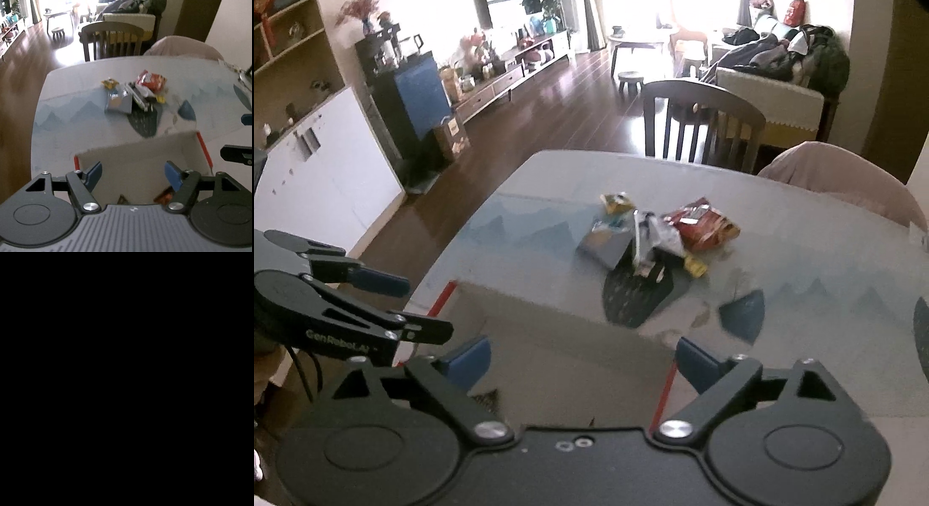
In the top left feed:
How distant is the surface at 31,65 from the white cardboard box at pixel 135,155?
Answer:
2375 mm
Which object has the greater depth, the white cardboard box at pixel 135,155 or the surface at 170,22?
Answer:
The surface at 170,22
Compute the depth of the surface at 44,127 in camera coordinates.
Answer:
406 mm
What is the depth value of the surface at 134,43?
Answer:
1932 mm
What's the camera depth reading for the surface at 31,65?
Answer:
1810 mm
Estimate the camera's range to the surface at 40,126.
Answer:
409 mm
